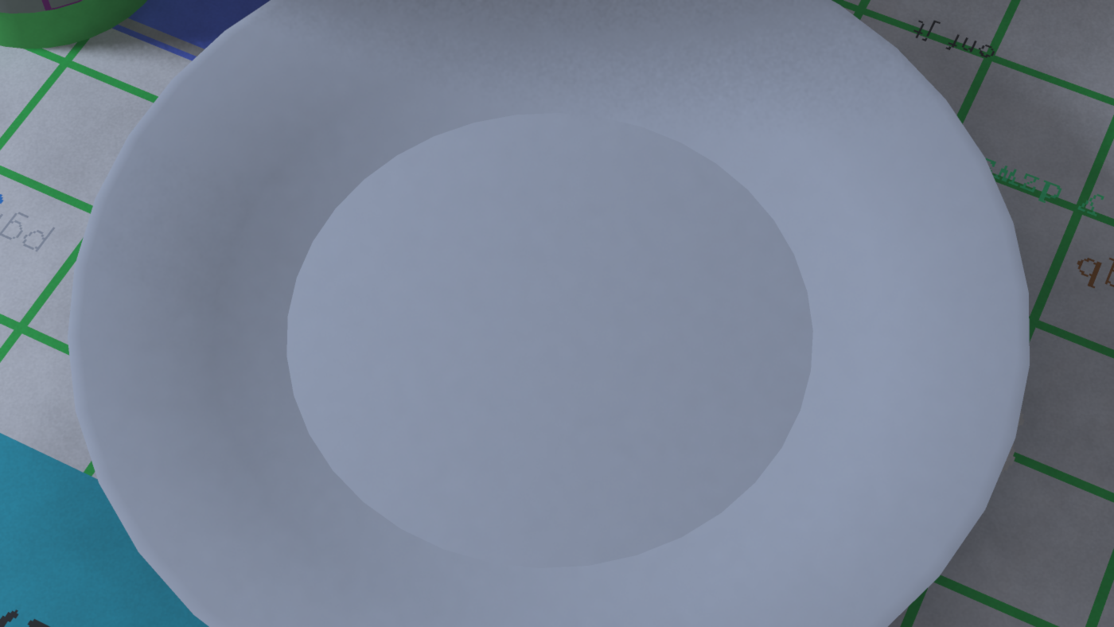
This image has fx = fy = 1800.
the point at (543, 95) depth value - 48.1 centimeters.
depth to the point at (848, 609) - 38.9 centimeters.
camera proximity the point at (794, 556) vs the point at (807, 75) - The point at (794, 556).
estimated depth of the plate at pixel (549, 319) - 44.8 centimeters.
